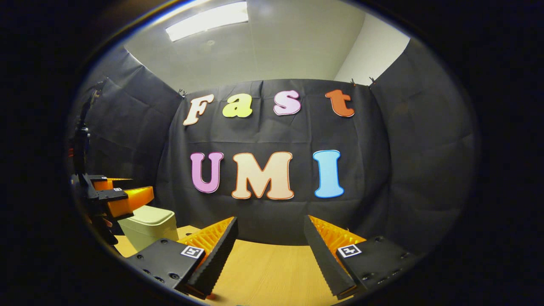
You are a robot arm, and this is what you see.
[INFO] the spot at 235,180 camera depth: 776 mm.
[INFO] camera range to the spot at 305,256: 521 mm.
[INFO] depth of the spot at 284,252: 572 mm.
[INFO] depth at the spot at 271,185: 716 mm.
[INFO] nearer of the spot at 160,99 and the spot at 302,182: The spot at 302,182.
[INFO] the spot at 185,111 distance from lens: 1076 mm.
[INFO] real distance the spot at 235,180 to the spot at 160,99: 1197 mm.
